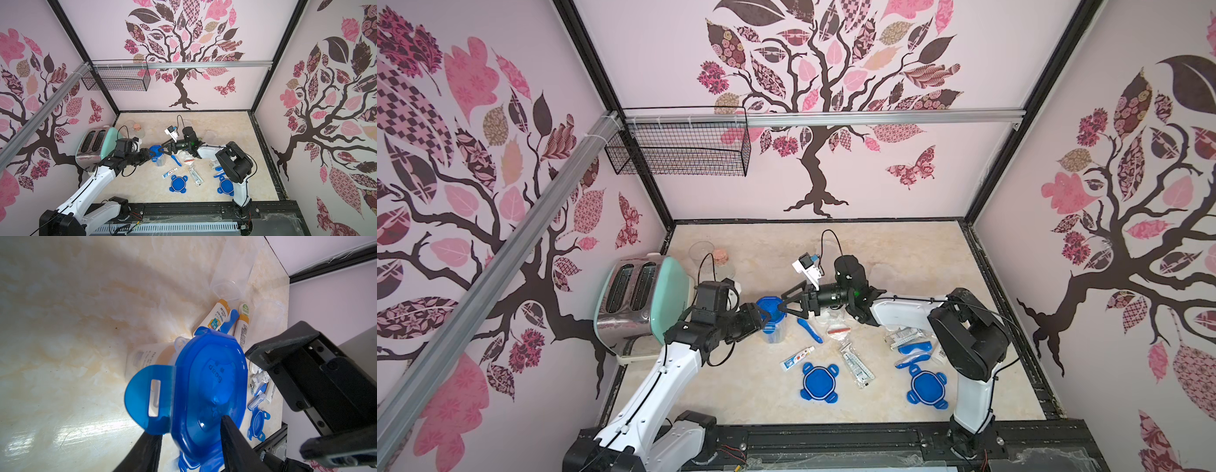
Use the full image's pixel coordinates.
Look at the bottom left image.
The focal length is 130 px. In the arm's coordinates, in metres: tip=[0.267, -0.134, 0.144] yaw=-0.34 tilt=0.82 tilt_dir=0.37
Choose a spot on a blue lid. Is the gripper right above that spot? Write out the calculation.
Blue lid: pixel (207, 391)
Where the gripper would land: (190, 423)
Offset right in the image: about 0.007 m
Offset up in the image: about 0.023 m
Image right, in the arm's axes = (cos(yaw), sin(yaw)) = (cos(-0.34), sin(-0.34)) = (0.943, -0.333)
Image up, in the arm's axes = (-sin(yaw), cos(yaw)) = (0.333, 0.943)
Move = offset right * image right + offset up * image up = 0.007 * (0.943, -0.333) + 0.023 * (0.333, 0.943) = (0.014, 0.019) m
New position = tip + move = (0.267, -0.134) + (0.014, 0.019) = (0.281, -0.115) m
Distance to move = sqrt(0.014^2 + 0.019^2) = 0.024 m
Lined up (within 0.02 m)? 0.024 >= 0.02, so no
